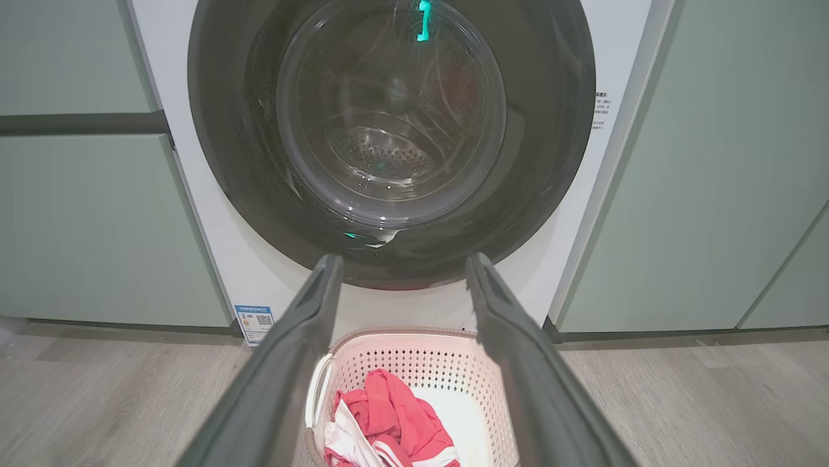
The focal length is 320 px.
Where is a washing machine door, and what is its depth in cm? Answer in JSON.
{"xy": [550, 130], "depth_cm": 38.9}
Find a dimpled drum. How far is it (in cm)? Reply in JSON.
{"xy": [382, 156], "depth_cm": 47.6}
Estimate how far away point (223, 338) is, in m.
0.721
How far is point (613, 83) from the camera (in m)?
0.393
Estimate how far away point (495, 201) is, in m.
0.444
